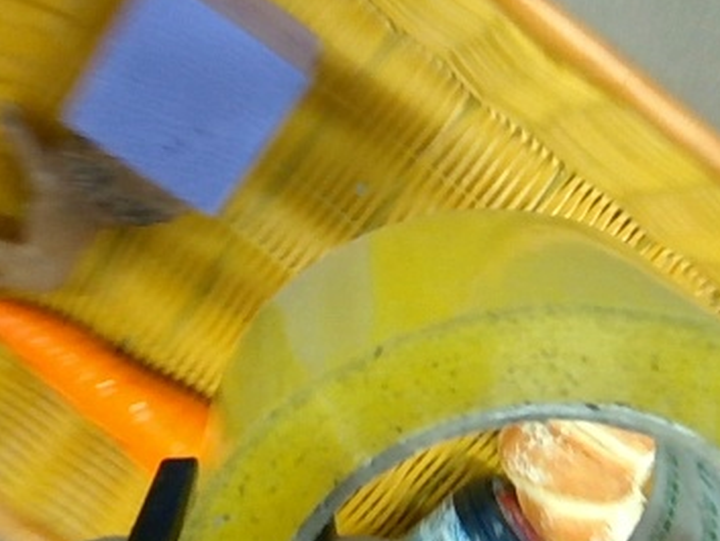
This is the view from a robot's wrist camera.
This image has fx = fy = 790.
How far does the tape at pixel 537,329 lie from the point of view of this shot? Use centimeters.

10.6

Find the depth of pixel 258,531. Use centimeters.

11.4

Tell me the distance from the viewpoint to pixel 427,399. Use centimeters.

10.8

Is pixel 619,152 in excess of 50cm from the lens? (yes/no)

No

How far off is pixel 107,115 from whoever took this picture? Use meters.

0.250

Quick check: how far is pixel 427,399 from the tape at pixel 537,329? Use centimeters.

1.7

